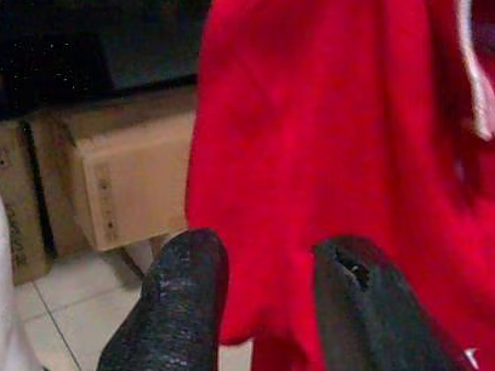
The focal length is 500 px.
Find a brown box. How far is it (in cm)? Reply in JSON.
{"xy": [126, 147], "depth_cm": 86.9}
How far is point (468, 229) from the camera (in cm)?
21.1
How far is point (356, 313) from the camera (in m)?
0.072
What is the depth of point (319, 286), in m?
0.089
